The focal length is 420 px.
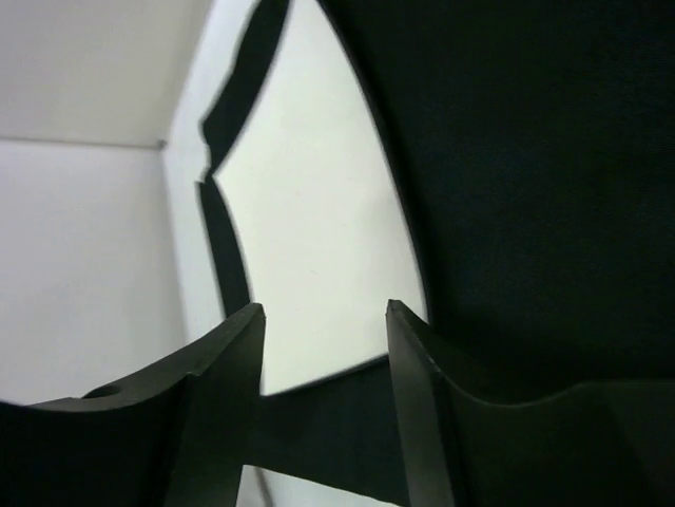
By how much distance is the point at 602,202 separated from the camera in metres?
0.129

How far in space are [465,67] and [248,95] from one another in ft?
0.773

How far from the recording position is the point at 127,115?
0.690 metres

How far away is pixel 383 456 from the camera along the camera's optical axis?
0.238 metres

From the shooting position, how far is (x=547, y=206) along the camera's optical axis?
0.473ft

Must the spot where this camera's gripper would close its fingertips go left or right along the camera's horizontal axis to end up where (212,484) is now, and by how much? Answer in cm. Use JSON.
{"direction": "left", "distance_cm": 2.1}

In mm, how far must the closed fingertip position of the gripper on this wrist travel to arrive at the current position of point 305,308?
158

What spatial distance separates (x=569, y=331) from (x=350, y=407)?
15.6 centimetres

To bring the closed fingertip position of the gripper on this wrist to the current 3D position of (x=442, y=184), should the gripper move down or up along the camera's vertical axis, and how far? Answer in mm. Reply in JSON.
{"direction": "up", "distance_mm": 51}

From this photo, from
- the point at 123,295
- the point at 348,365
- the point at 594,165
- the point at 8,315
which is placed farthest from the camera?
the point at 123,295

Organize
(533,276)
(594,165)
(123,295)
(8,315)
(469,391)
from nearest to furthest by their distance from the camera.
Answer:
(469,391) < (594,165) < (533,276) < (8,315) < (123,295)

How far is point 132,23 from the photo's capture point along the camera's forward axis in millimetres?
495

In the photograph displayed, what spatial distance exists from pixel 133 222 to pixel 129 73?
28.3cm

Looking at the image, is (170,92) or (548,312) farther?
(170,92)

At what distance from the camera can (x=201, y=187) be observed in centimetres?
50.2

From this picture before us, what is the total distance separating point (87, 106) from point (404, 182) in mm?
639

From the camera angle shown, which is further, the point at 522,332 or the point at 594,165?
the point at 522,332

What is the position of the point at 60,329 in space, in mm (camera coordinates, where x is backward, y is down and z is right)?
(-674, 118, -456)

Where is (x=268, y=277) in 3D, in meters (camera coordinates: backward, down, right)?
(-0.350, 0.017, -0.060)

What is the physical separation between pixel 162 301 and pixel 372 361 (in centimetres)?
63.5

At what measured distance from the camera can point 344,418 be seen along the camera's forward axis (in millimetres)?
269

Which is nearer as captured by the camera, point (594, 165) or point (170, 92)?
point (594, 165)

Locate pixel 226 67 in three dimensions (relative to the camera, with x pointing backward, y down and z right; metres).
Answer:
(-0.423, -0.193, -0.116)

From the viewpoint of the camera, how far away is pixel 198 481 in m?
0.078

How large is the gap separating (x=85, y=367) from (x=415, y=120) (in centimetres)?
71.0

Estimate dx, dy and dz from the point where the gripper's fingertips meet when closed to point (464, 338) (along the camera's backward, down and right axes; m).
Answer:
(-0.031, 0.016, 0.059)

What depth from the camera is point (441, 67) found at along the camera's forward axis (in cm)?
17.8
